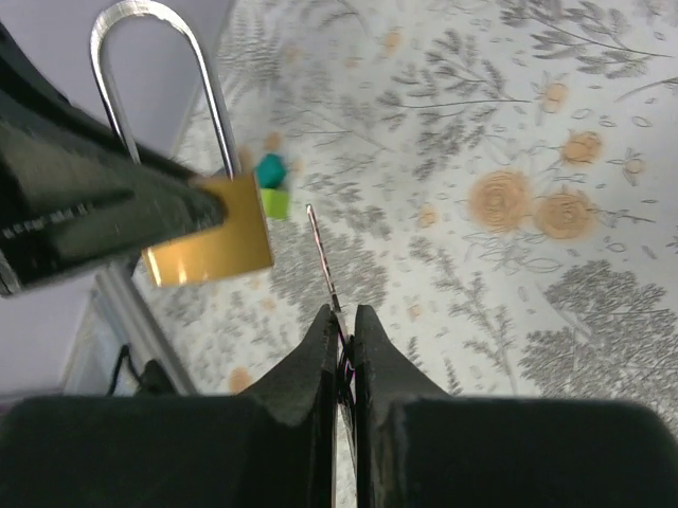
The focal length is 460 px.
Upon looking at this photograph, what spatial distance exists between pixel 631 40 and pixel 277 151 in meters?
0.29

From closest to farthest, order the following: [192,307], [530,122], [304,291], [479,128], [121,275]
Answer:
[530,122] < [479,128] < [304,291] < [192,307] < [121,275]

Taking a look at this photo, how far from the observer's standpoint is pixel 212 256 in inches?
7.92

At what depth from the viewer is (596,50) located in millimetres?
255

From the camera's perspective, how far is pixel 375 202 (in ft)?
1.16

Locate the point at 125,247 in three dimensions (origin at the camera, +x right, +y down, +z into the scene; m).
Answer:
(-0.087, -0.003, 0.189)

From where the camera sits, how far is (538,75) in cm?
27.6

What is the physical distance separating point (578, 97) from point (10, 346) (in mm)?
782

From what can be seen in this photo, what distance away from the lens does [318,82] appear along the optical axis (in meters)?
0.40

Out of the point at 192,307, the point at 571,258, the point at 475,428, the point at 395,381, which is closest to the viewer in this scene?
the point at 475,428

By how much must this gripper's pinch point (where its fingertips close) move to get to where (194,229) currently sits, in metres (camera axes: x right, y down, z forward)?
(-0.063, -0.030, 0.043)

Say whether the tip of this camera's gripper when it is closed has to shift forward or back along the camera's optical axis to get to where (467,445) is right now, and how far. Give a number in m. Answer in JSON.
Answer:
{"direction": "back", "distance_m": 0.117}

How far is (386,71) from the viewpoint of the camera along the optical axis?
0.35 metres

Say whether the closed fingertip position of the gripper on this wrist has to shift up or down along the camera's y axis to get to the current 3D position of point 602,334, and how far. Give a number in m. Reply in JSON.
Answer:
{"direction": "down", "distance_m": 0.024}

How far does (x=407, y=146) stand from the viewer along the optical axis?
33.6 cm

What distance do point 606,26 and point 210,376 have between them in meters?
0.45

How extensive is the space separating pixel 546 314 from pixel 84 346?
68.8 cm

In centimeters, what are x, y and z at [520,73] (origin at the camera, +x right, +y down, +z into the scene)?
(11.4, -11.3, 28.3)

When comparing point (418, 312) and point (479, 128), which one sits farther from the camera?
point (418, 312)

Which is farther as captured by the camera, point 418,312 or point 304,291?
point 304,291

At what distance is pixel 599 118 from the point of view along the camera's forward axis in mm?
252

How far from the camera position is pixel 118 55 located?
540 mm

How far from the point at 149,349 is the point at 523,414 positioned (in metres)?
0.60

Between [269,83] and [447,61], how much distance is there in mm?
196

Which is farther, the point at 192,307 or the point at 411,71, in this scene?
the point at 192,307

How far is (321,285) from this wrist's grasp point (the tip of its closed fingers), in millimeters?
238

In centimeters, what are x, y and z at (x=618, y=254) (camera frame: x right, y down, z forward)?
(15.0, 0.0, 24.2)
